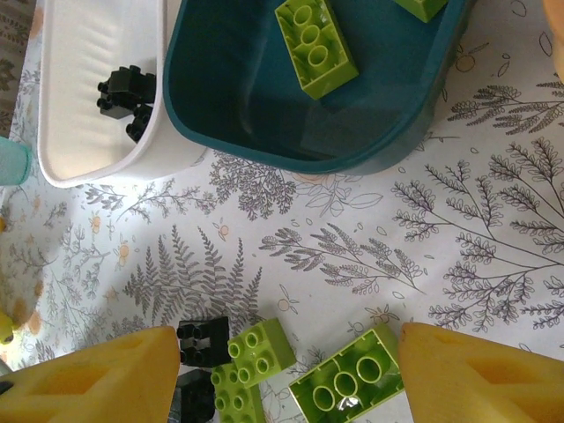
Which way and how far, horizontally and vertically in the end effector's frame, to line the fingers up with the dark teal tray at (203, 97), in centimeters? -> 5 centimeters to the left and 4 centimeters up.
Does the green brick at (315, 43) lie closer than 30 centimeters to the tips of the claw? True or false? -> True.
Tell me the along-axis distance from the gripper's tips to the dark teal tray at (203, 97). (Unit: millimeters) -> 173 millimeters.
